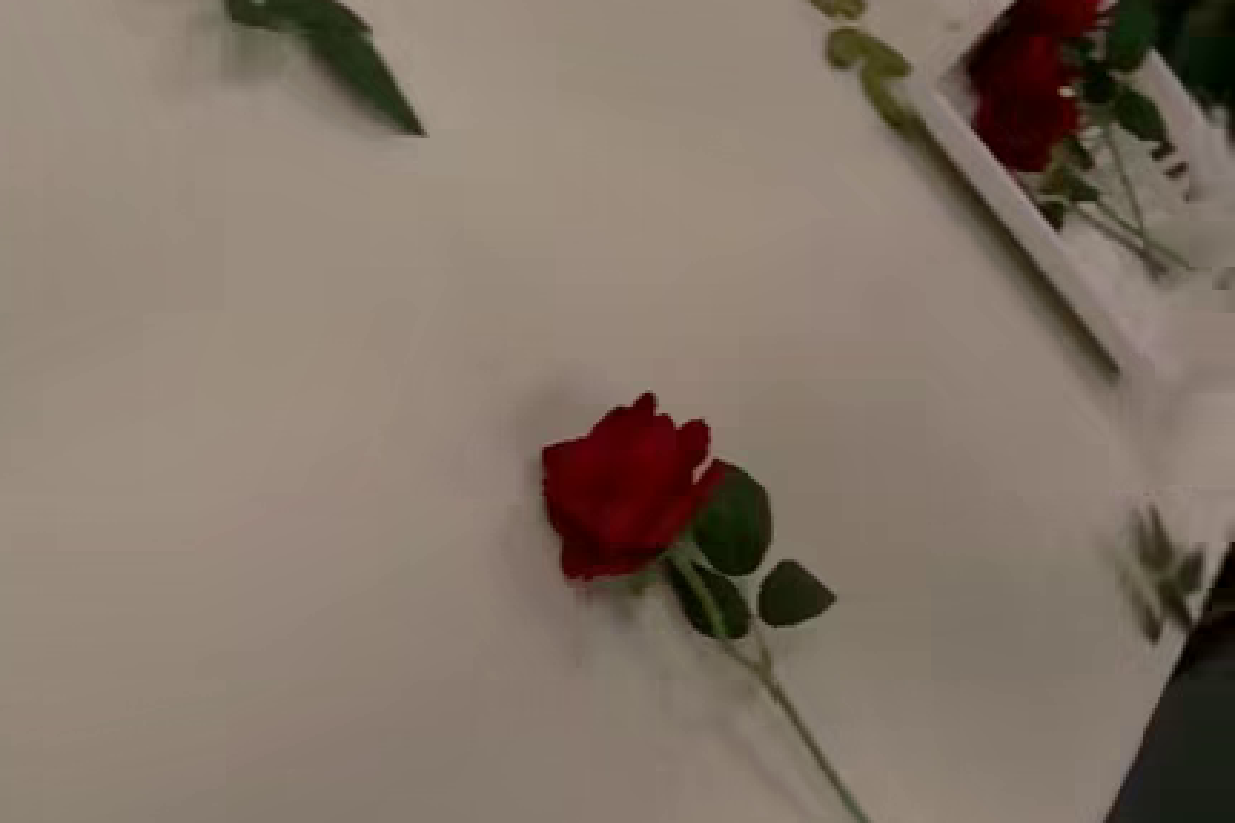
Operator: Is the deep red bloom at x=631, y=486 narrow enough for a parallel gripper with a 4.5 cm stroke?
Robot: Nope.
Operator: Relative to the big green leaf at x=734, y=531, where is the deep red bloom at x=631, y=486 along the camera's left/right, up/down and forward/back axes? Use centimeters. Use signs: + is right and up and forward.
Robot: -5.6, +2.2, -5.9
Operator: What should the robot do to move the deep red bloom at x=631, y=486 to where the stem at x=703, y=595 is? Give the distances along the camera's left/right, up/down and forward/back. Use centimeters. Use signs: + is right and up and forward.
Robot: +3.9, -5.2, +5.0
